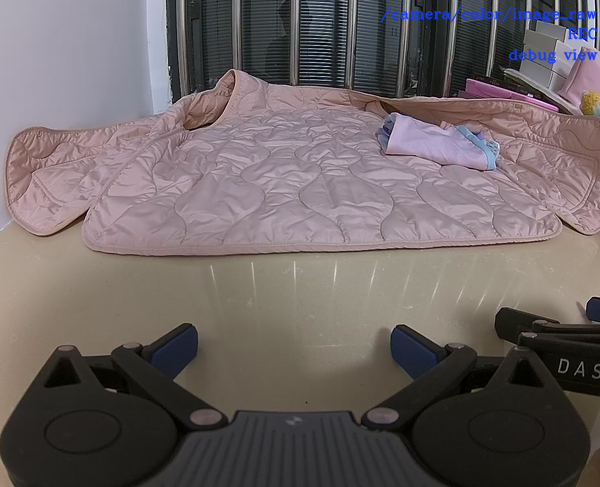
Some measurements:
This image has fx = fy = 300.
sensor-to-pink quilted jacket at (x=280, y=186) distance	0.29 m
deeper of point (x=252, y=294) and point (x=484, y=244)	point (x=484, y=244)
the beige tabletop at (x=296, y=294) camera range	0.18 m
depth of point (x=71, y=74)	0.36 m
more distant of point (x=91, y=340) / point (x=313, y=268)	point (x=313, y=268)
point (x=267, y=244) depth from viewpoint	0.21 m
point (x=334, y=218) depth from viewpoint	0.24 m
